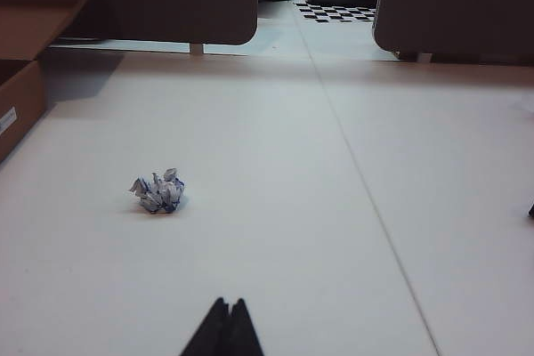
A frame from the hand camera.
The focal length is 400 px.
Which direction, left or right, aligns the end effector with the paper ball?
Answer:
Left.
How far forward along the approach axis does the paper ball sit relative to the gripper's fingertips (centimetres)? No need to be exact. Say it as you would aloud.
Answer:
Twenty-one centimetres.
